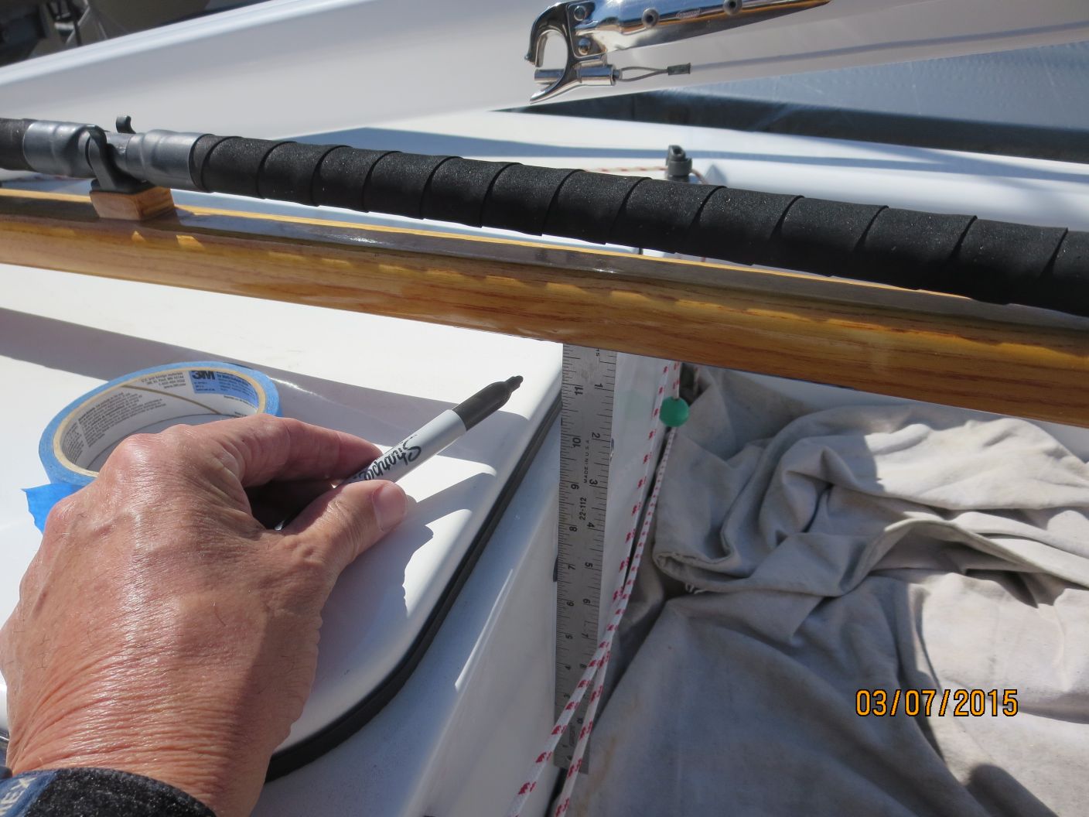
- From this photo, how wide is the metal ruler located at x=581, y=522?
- approximately 25 millimetres
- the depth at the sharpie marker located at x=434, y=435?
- approximately 502 millimetres
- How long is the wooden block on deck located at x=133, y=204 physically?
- approximately 50 millimetres
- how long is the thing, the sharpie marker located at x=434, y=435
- approximately 147 millimetres
